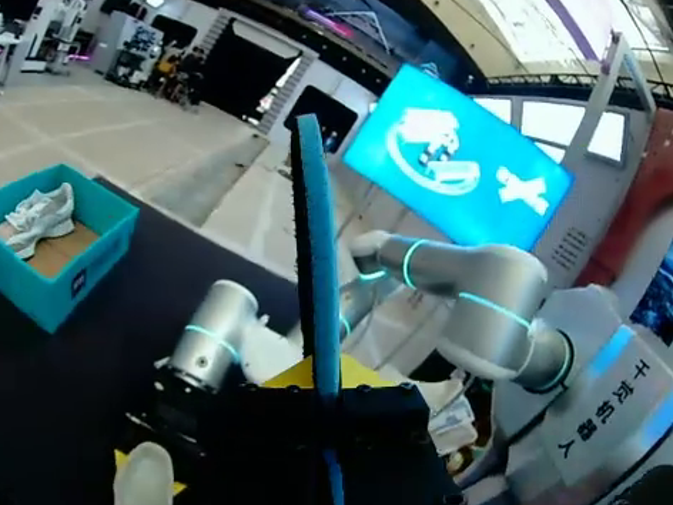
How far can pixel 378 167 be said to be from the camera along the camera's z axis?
1465 mm

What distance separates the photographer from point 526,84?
4051 millimetres

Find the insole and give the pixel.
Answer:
[315,248]

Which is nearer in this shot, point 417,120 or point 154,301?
point 154,301

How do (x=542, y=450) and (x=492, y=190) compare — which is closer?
(x=542, y=450)

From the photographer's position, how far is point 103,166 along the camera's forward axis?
7.396 feet

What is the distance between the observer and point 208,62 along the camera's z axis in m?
5.576

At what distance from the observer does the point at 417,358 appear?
2.018m

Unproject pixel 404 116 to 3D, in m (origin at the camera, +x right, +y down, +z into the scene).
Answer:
(0.342, -0.677, 1.374)

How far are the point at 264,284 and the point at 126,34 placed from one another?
7.014 metres

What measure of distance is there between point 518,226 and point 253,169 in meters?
4.765

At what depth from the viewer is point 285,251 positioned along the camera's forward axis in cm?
323.8

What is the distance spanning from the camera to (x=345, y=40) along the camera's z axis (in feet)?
17.898

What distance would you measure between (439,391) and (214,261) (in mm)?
1334

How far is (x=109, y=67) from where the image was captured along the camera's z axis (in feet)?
13.601

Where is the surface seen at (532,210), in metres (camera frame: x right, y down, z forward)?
(0.944, -0.192, 1.221)

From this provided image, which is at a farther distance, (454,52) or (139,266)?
(454,52)

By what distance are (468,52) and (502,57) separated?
2.559 ft
